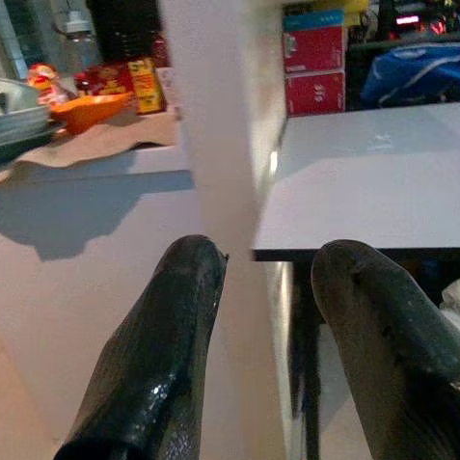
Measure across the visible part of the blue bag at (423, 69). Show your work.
Real size ~ 13.2 cm
Edges: (421, 44), (426, 98)
Size in pixels = sqrt((426 - 421)**2 + (98 - 44)**2) = 54 px
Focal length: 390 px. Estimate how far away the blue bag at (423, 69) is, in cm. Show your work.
Depth = focal length * real size / size in pixels = 390 * 13.2 / 54 = 95.3 cm
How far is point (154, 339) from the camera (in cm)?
6.1
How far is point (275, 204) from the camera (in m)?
0.514
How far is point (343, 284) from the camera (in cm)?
8.4
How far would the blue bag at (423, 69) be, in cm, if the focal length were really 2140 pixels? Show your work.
Depth = focal length * real size / size in pixels = 2140 * 13.2 / 54 = 523.1 cm
